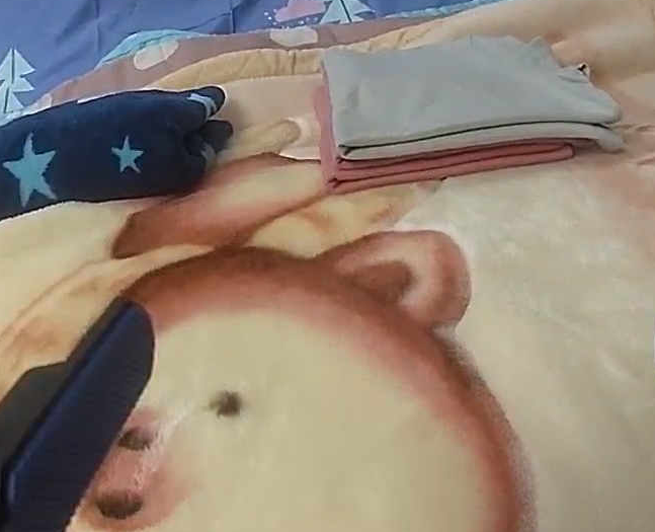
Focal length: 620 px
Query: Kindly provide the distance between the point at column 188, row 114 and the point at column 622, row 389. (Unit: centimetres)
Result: 40.3cm
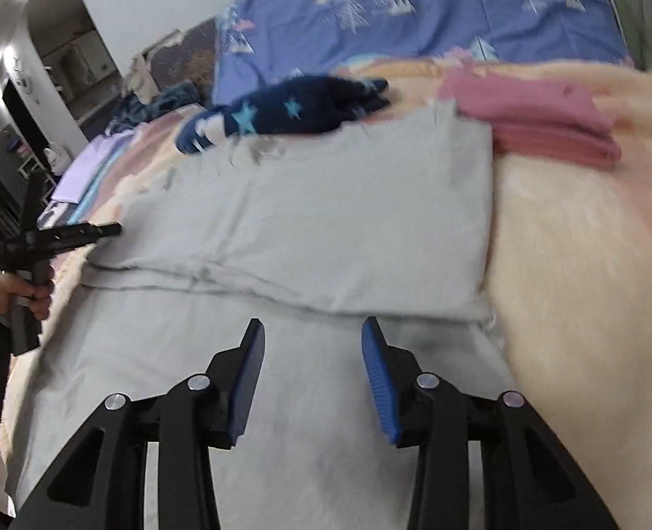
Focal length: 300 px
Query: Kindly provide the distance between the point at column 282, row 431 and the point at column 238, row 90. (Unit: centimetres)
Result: 101.9cm
